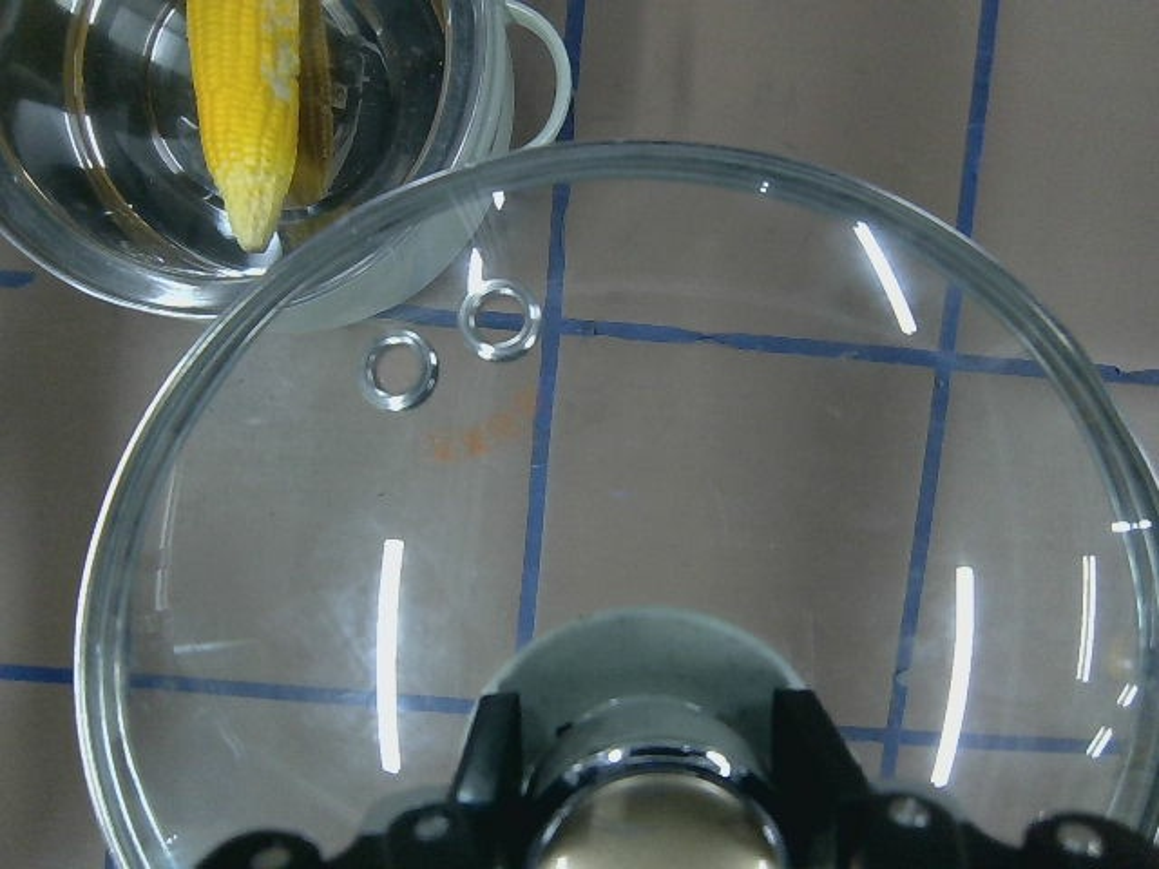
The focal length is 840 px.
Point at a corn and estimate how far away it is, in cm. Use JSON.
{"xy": [243, 40], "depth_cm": 39.7}
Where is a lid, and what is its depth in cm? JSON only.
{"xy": [678, 384], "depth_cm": 50.0}
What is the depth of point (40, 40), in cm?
39.2
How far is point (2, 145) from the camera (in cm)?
36.0
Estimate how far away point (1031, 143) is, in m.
0.490
